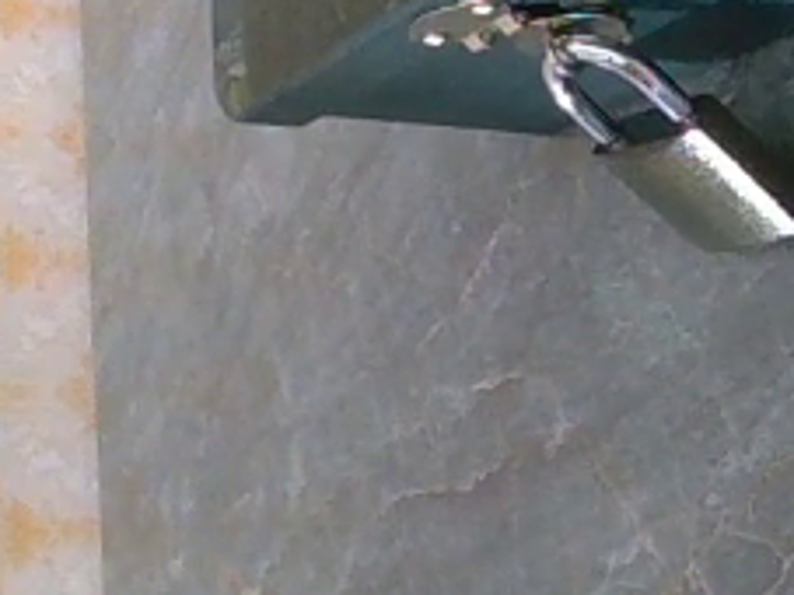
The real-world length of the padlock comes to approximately 0.054 metres.
